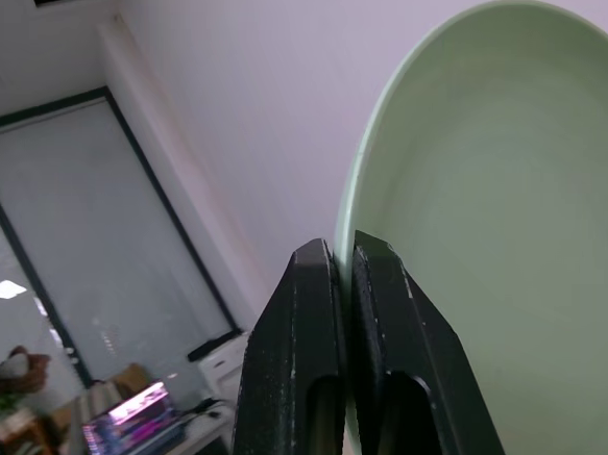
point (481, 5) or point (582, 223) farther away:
point (582, 223)
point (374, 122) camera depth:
88mm
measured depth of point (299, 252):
82mm
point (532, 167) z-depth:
145mm
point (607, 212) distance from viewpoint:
155mm
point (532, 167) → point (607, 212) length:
39mm
